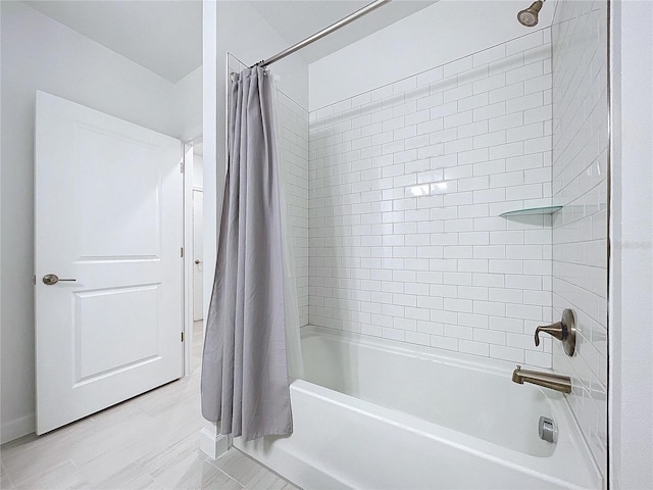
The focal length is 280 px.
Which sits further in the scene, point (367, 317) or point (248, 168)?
point (367, 317)

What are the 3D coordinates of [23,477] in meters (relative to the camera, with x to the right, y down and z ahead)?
(-1.41, 1.08, 1.32)

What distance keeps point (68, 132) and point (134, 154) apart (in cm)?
38

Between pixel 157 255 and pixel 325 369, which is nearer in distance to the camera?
pixel 325 369

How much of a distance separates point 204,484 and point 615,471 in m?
1.46

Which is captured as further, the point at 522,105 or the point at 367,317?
the point at 367,317

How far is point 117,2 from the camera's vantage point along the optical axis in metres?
1.72

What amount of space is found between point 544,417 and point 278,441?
3.73ft

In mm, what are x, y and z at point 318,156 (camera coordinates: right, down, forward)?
(-58, -670, 2146)

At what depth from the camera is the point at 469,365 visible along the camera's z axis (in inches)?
56.4

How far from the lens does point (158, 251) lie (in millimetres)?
2258

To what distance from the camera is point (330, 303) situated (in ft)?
6.82

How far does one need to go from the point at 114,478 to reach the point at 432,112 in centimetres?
247

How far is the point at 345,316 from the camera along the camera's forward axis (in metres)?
2.01

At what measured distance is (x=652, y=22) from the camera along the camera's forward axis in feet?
1.87

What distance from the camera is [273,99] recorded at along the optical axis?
1.39 metres

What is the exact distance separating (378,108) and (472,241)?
1041 millimetres

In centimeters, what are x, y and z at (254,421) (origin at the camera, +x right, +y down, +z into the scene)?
(-32, 79, 127)

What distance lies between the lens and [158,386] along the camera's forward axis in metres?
2.23

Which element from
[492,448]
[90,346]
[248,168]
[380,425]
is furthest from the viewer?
[90,346]

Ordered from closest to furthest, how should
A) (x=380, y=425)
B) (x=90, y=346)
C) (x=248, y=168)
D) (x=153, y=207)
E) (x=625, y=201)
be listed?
(x=625, y=201) → (x=380, y=425) → (x=248, y=168) → (x=90, y=346) → (x=153, y=207)

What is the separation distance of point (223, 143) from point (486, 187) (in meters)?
1.42

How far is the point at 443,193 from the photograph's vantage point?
5.34 feet
